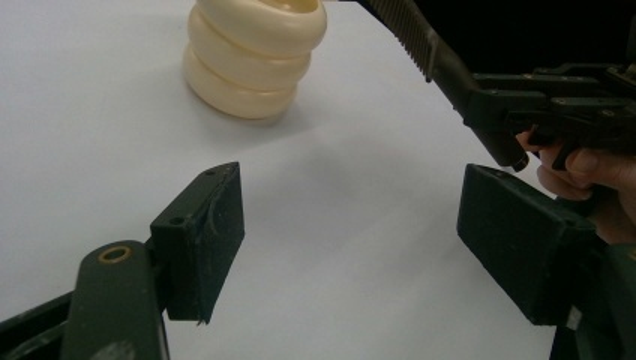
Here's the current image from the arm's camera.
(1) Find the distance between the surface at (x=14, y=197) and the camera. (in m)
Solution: It's 0.177 m away.
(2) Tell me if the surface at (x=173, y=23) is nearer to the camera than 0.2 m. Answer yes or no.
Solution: No.
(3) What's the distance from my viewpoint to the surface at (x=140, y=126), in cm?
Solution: That's 23.9 cm.
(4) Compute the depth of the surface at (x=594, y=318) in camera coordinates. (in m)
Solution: Maybe 0.068 m.
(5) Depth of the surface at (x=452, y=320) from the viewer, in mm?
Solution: I'd estimate 251 mm.
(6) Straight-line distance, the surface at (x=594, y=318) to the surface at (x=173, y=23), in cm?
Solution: approx 38.4 cm
